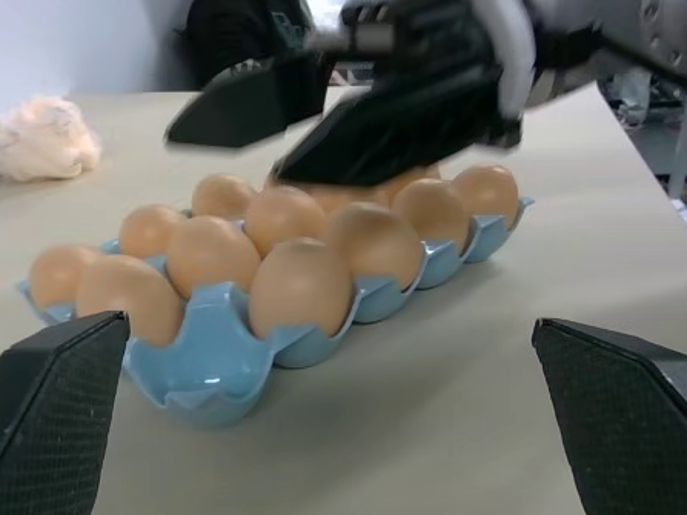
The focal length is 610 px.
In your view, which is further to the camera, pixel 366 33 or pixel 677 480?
pixel 366 33

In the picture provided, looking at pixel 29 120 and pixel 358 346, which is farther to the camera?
pixel 29 120

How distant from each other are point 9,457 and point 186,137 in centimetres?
18.1

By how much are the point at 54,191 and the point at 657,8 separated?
1.520ft

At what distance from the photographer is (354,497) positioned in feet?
0.603

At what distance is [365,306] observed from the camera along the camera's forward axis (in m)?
0.246

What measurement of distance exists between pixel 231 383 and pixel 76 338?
143 millimetres

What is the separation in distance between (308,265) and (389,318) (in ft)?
0.226

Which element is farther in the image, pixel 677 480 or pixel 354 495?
pixel 354 495

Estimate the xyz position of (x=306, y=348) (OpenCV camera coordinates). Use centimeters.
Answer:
(-1.4, 3.3, 21.7)

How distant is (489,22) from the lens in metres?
0.197

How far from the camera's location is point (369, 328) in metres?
0.275

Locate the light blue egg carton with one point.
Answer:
[212,366]

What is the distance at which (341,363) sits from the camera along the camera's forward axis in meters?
0.251

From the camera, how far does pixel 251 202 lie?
0.304m

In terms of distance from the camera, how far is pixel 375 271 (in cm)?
24.6

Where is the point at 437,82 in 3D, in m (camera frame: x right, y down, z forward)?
(0.027, -0.052, 0.187)

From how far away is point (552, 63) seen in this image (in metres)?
0.228
